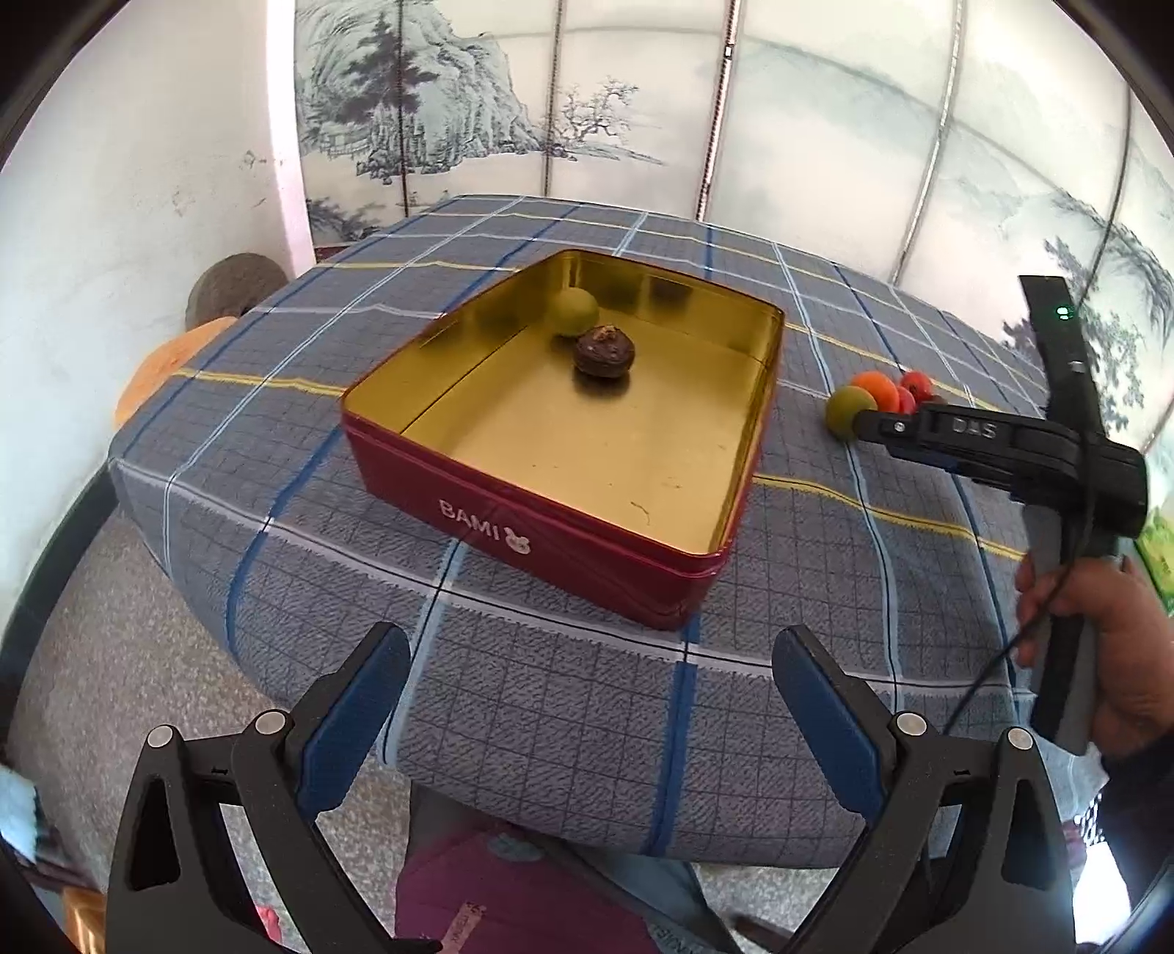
Query: Width of the dark brown fruit near [605, 352] please. Answer in mm. Tell me briefly.
Result: Just about 38 mm.
Query: I want to know how far the green fruit near [850, 398] is from the camera. Answer in mm. Answer in a sentence.
Result: The camera is 249 mm from the green fruit near [850, 398].
